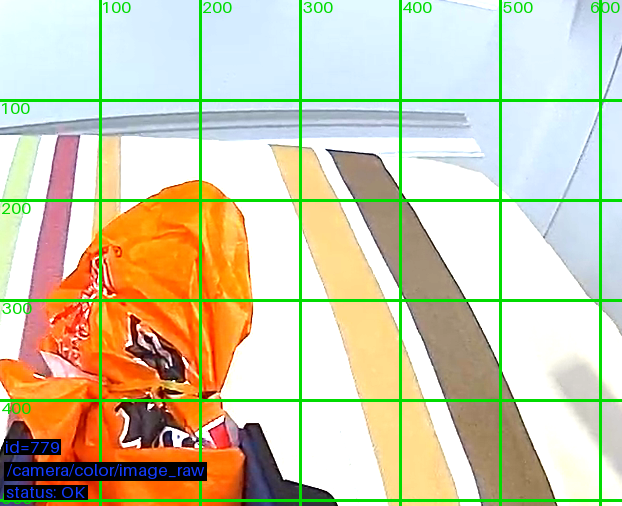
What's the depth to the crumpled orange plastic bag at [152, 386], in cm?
Estimated at 11.1cm.
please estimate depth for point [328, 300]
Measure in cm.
About 22.1cm from the camera.
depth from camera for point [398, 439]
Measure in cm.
About 17.8cm.
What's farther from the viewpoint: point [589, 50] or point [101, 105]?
Point [589, 50] is the farther one.
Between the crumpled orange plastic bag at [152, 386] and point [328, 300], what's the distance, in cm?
My estimate is 11.6cm.
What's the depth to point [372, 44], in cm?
Maybe 48.7cm.
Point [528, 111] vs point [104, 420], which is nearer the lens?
Point [104, 420] is in front.
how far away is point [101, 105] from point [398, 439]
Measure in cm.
Roughly 34.3cm in a straight line.
